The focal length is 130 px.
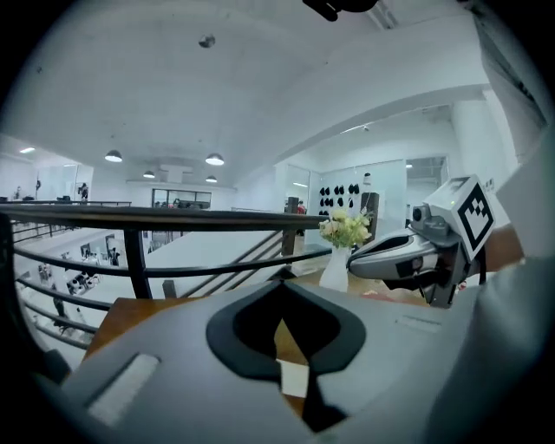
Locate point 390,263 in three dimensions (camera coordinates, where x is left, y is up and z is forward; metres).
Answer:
(-0.119, -0.047, 0.109)

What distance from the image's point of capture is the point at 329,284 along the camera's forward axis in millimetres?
405

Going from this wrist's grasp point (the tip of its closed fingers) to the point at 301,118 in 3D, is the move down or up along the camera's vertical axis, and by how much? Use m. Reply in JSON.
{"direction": "up", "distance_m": 1.791}

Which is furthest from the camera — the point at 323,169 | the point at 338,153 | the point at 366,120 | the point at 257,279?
the point at 323,169

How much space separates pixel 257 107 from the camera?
2.477 m

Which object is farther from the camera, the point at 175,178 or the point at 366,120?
the point at 175,178

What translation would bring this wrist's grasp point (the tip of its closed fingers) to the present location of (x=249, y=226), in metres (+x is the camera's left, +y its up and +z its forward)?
(0.121, 0.022, 0.393)

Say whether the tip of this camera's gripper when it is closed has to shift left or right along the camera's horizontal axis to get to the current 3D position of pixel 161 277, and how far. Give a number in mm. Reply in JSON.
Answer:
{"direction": "left", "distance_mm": 435}

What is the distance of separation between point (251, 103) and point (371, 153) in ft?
9.983

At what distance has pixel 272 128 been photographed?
2779 millimetres

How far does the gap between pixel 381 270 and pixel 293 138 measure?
8.285ft

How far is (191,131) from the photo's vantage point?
3.026m

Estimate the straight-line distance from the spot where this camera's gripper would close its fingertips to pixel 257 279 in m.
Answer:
2.167

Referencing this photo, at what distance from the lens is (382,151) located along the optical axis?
90.64 inches

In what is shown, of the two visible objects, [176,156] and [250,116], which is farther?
[176,156]

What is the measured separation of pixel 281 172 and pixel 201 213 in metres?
3.138

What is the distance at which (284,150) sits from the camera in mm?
2364

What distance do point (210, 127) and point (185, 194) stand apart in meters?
3.500

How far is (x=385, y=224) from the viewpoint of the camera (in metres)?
2.414

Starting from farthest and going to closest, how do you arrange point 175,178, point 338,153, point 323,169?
1. point 175,178
2. point 323,169
3. point 338,153

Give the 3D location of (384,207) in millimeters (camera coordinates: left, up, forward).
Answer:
(-2374, 249, 2436)

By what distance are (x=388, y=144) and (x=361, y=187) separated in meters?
1.215

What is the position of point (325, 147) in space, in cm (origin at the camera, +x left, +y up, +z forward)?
(-143.8, 215.4, 354.3)

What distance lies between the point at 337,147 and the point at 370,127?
3.542 ft

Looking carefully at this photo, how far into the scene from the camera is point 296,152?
7.689 feet

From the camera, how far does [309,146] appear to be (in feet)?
6.771

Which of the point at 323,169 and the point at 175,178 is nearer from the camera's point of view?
the point at 323,169
